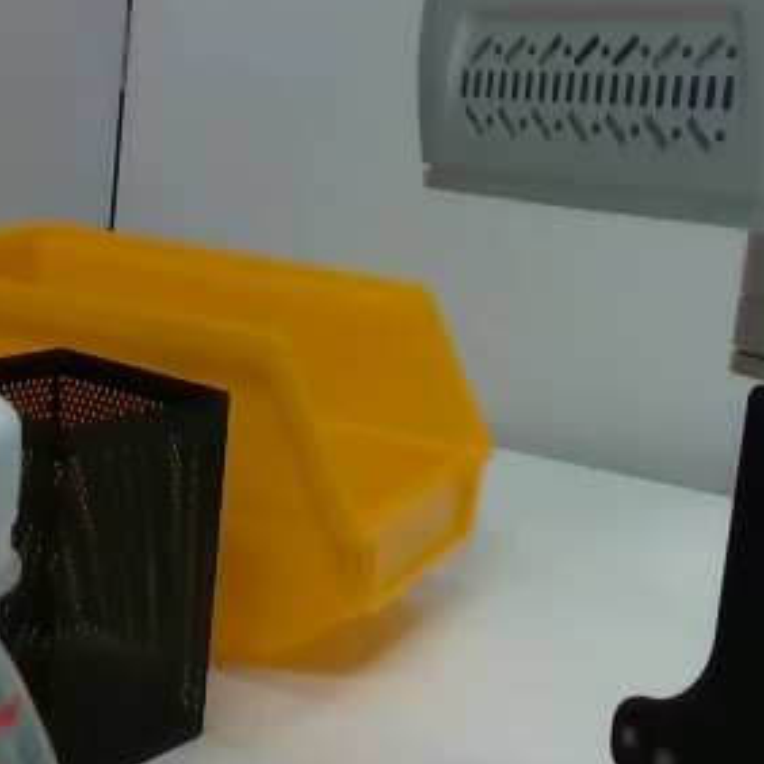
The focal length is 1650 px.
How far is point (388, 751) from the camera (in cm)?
51.0
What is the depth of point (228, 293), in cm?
66.7
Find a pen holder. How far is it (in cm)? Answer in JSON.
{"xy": [104, 619], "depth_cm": 45.7}
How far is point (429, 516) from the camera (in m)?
0.592
